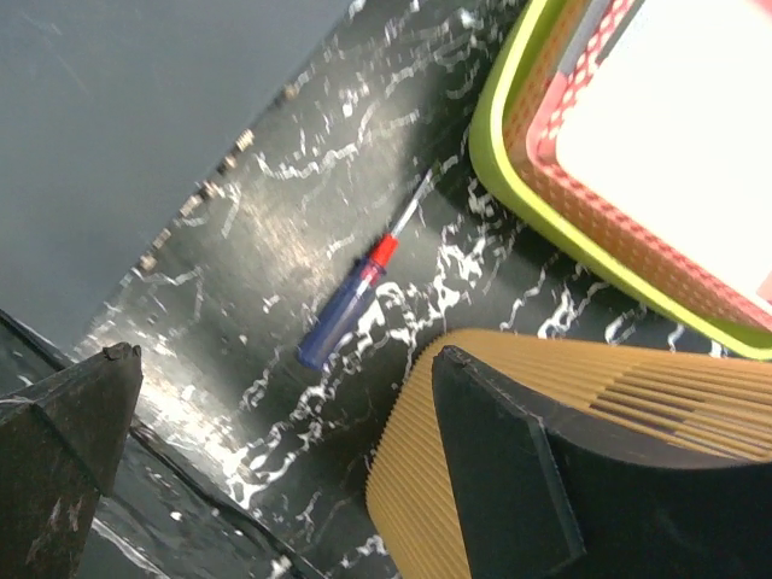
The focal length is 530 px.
Query: How far is the blue-handled screwdriver at 346,308 from where the fingertips are? Answer in a sentence.
Result: The fingertips are 262 millimeters from the blue-handled screwdriver at 346,308.
